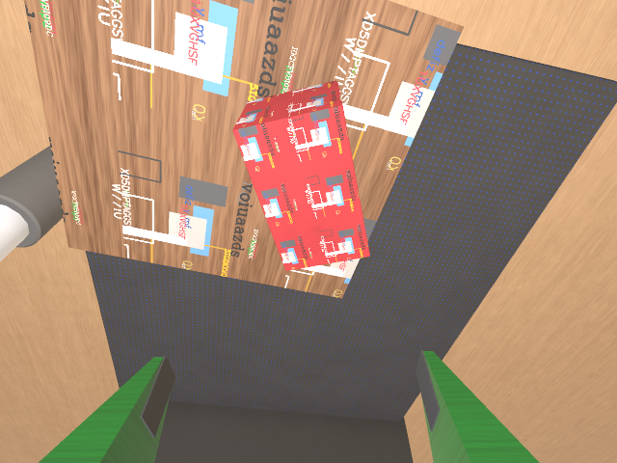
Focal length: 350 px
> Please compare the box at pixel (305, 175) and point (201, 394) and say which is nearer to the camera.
the box at pixel (305, 175)
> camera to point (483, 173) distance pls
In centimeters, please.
45.3 cm
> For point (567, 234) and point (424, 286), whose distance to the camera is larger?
point (567, 234)
